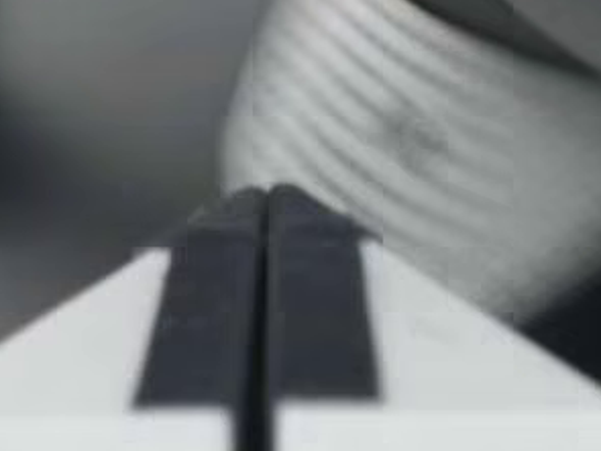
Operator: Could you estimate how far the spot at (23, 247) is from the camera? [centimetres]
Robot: 56.7 centimetres
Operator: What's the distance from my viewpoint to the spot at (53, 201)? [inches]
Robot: 22.3 inches
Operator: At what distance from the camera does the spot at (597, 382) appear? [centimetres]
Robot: 34.9 centimetres
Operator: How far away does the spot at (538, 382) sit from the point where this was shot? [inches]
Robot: 3.0 inches
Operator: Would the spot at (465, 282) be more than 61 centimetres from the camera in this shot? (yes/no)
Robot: no
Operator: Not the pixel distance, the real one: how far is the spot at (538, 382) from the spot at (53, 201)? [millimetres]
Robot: 507 millimetres
